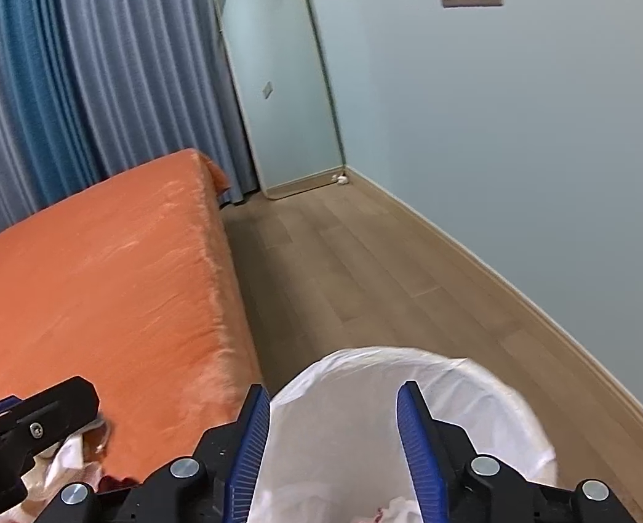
- Give a pixel on the white liner, and its distance along the optical axis in cm. If something is missing from the image, reply unknown.
- <515, 411>, 27.5 cm
- Calculate the distance from the surface at <171, 72> to the surface at <233, 15>.
- Around 45.4 cm, point to point.
- Give me the depth of the surface at <188, 235>.
- Close to 75.8 cm.
